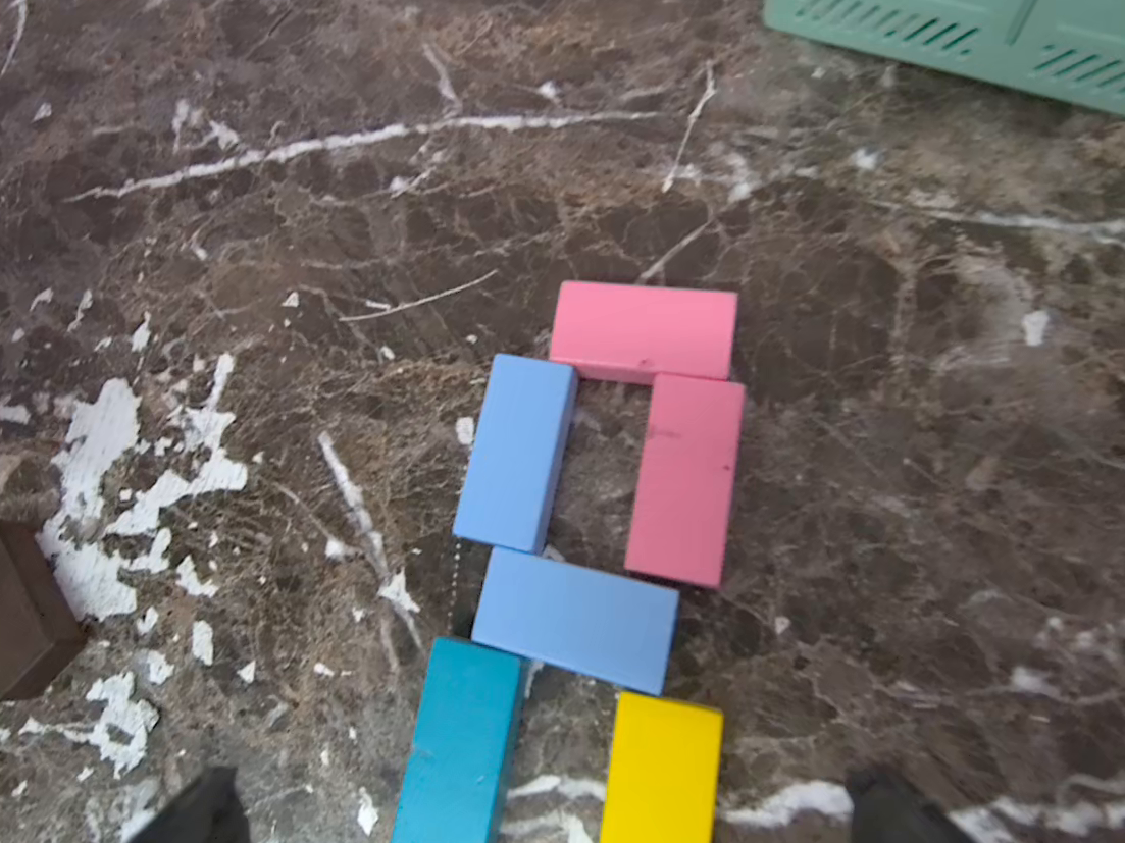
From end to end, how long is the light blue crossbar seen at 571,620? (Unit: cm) 6.0 centimeters.
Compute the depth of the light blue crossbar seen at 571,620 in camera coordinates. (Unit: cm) 21.2 centimeters.
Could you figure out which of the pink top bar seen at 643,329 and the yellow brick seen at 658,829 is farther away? The pink top bar.
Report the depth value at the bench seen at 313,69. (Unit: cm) 31.5 centimeters.
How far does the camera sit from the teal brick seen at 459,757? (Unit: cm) 20.9 centimeters.
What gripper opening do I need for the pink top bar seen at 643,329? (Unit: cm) 3.2 centimeters.
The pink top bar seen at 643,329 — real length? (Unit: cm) 6.0 centimeters.
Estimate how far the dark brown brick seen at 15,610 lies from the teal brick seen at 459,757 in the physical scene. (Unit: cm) 18.0 centimeters.
